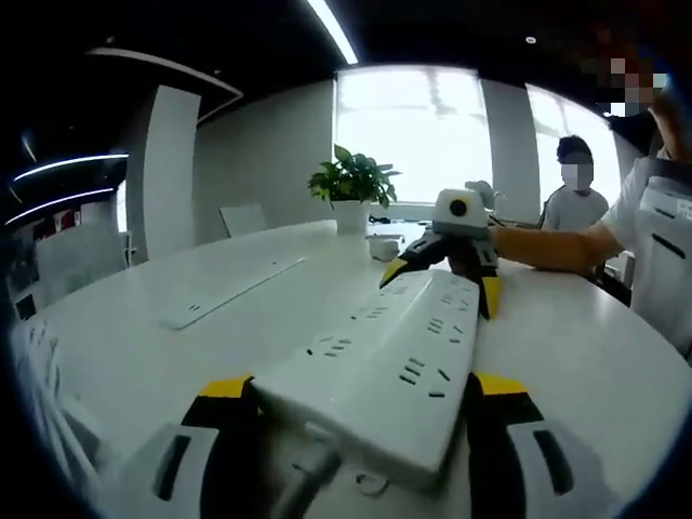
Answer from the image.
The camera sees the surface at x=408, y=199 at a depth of 230.1 cm.
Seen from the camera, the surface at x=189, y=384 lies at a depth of 10.3 cm.
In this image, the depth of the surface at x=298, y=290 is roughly 27.4 cm.
